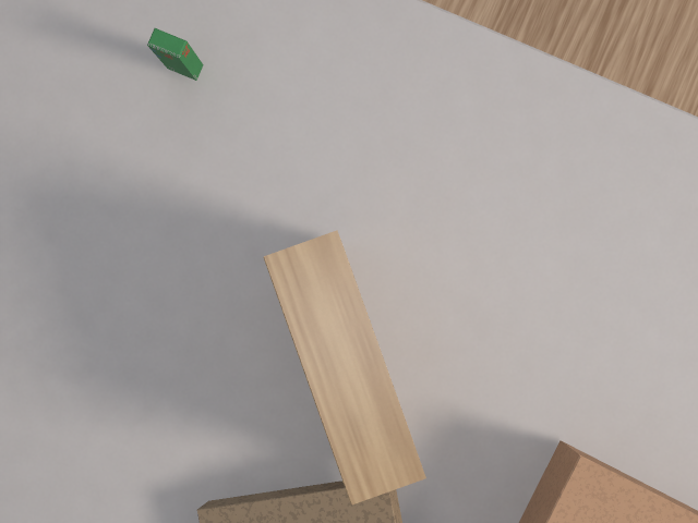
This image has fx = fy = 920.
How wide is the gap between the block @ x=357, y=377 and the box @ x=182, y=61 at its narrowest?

Roughly 5.1 inches.

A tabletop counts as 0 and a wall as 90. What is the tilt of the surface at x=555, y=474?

Roughly 90 deg.

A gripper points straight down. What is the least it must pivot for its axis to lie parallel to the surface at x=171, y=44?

Roughly 90 deg.

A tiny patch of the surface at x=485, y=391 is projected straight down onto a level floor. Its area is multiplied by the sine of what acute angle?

Roughly 90 deg.

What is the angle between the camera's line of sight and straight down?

Roughly 2 deg.

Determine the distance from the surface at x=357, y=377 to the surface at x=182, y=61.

Roughly 8.5 inches.

